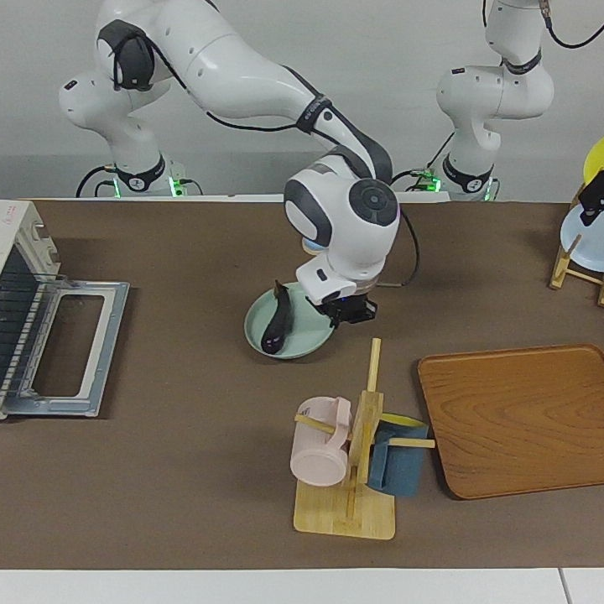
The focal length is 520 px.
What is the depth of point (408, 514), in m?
0.835
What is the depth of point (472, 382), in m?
0.965
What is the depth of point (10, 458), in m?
0.876
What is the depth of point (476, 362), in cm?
99.0
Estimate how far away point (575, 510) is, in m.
0.840
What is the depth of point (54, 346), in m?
0.991
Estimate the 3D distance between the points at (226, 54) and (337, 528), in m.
0.727
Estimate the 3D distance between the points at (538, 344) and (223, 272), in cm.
66.0
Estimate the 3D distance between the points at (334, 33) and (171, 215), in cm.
78.9
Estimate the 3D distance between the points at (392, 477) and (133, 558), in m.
0.421
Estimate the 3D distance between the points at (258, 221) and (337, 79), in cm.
72.7
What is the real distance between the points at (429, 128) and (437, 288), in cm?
93.8
